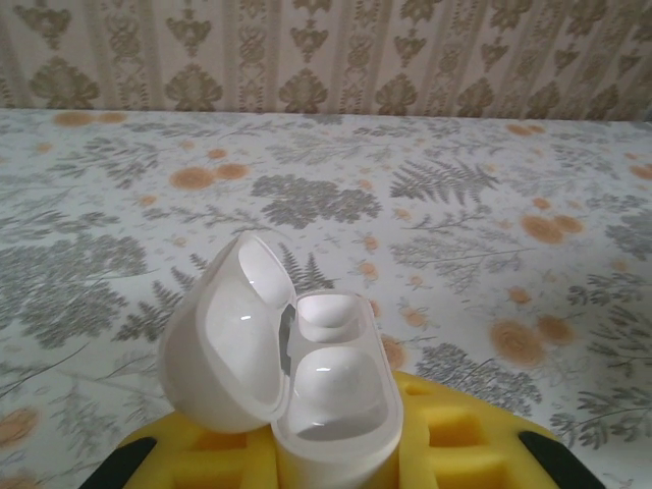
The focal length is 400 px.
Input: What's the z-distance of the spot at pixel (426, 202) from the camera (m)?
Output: 0.428 meters
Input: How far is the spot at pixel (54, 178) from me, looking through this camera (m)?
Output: 0.366 meters
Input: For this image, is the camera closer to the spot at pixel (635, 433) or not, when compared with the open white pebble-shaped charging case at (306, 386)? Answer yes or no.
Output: no
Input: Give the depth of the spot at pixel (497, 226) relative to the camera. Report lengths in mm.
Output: 412 millimeters
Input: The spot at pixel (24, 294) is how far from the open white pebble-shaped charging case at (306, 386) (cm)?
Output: 28.2 centimeters
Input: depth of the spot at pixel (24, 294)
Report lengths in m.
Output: 0.268 meters
